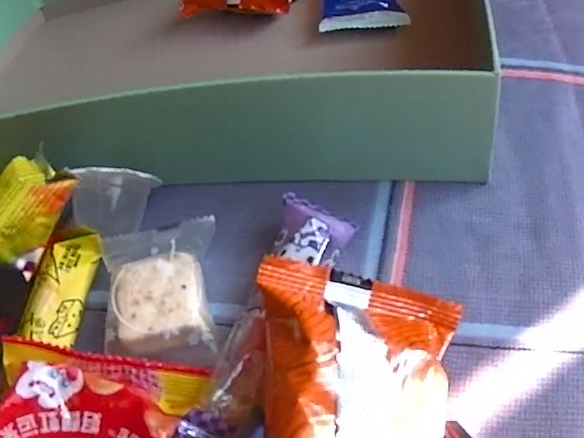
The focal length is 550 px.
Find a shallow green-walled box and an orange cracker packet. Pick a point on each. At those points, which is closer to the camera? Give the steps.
Shallow green-walled box: at (86, 64), depth ≈ 33.3 cm
Orange cracker packet: at (355, 389), depth ≈ 13.3 cm
Compare the depths: 13.3 < 33.3
Closer to the camera: orange cracker packet
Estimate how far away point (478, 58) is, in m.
0.250
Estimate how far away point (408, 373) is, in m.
0.138
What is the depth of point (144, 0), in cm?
38.0
